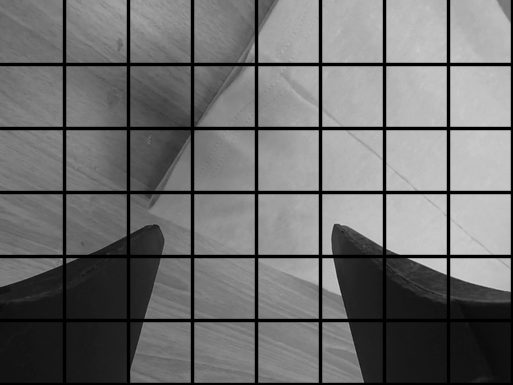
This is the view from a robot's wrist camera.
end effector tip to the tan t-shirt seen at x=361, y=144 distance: 0.11 m
